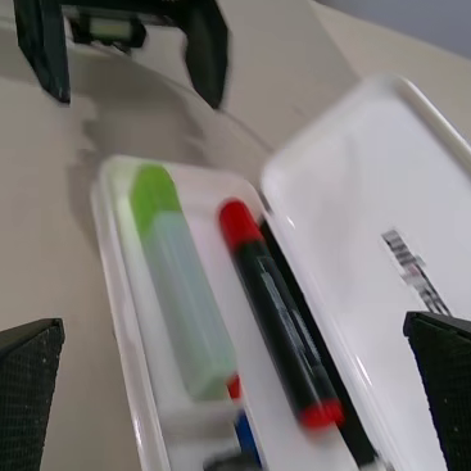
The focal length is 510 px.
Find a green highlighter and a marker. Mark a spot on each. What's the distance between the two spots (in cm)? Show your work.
Green highlighter: at (200, 343), depth ≈ 19.1 cm
Marker: at (307, 383), depth ≈ 19.7 cm
Offset in the image plane ≈ 4.5 cm
Depth offset = 19.7 − 19.1 = 0.6 cm
Total distance = √(offset in the image plane² + depth offset²) = √(4.5² + 0.6²) = 4.5 cm
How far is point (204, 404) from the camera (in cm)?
19.2
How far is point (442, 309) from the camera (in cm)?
19.6
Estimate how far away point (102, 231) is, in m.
0.24
